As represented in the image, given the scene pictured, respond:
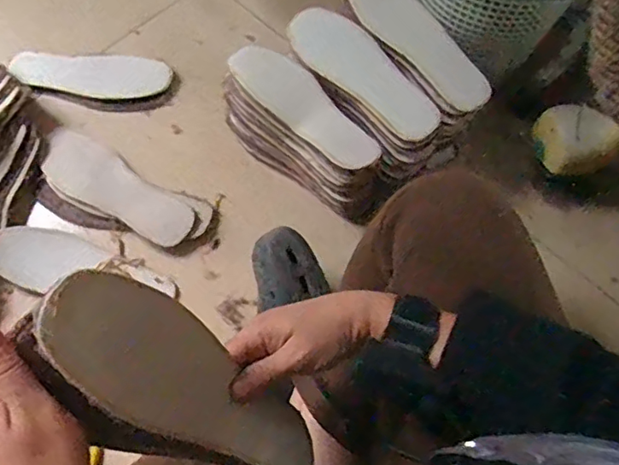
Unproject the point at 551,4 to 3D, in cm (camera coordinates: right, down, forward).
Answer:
(28.5, -26.8, 65.0)

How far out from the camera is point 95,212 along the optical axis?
75.7 centimetres

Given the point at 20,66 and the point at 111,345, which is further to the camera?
the point at 20,66

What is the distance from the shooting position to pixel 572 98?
758 mm

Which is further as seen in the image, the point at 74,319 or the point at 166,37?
the point at 166,37

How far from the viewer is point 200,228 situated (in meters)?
0.748

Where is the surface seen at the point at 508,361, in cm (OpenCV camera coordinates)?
(14.8, 9.5, 41.0)

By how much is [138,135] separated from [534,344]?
62.7 cm

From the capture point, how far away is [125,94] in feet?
2.714

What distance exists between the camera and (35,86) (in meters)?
0.815

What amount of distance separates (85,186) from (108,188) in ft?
0.096

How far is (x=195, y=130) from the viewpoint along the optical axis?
827mm

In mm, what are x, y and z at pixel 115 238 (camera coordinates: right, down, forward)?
(-265, 9, 754)

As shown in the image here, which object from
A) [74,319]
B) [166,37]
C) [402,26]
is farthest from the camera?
[166,37]

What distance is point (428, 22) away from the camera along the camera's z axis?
0.736 meters

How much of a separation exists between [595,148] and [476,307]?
406 mm

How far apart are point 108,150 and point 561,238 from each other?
67.0 cm

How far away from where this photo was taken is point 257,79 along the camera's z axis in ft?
2.326

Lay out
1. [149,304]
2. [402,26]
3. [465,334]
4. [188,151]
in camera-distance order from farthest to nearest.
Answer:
1. [188,151]
2. [402,26]
3. [465,334]
4. [149,304]

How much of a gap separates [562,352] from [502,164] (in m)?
0.453

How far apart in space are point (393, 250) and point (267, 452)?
21.2 centimetres

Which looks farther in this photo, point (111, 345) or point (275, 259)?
point (275, 259)

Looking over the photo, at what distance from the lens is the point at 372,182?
0.653 metres
